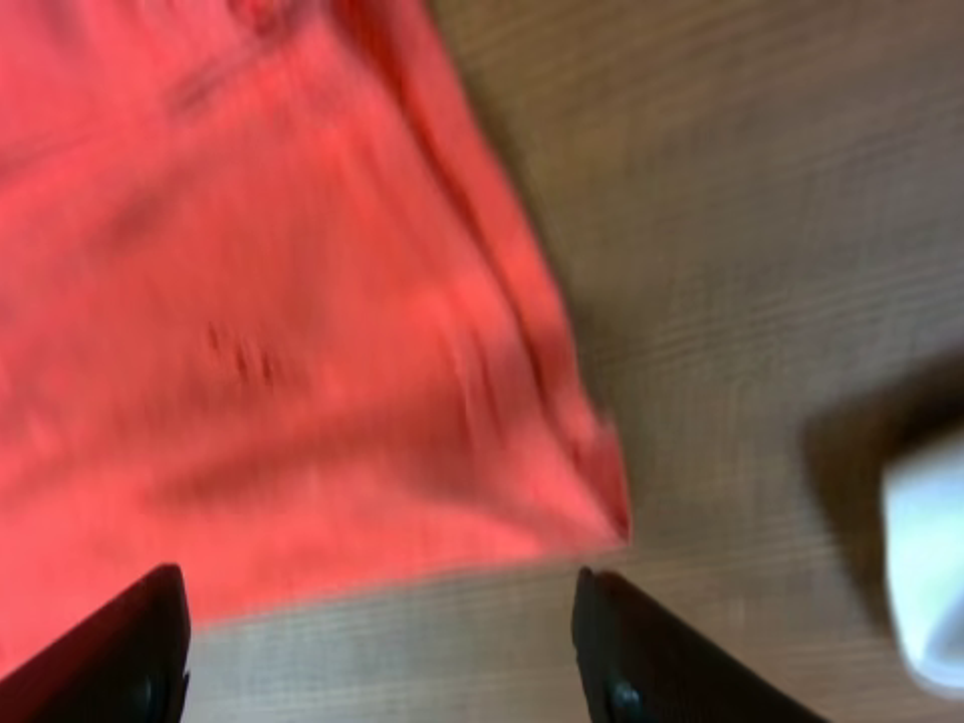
The in-plane displacement between the gripper axis and the red fabric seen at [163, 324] amounts to 0.052 m to the left and 0.018 m up.
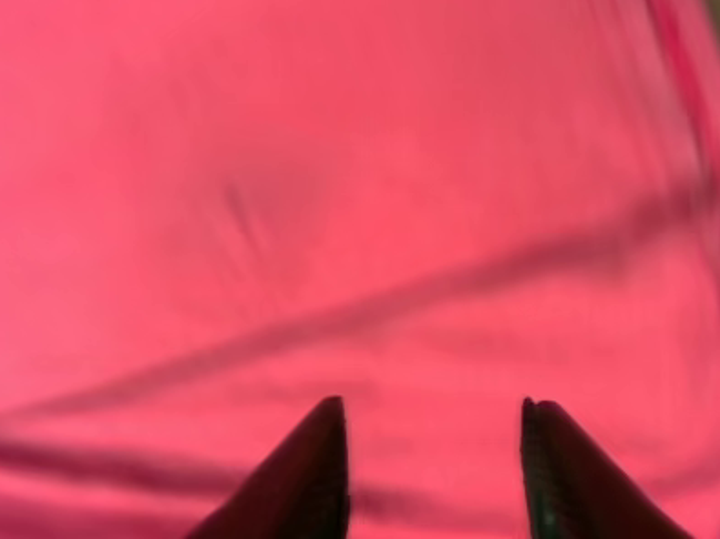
The in-plane displacement between the gripper axis and the red fabric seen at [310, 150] amounts to 0.049 m to the left and 0.004 m up.
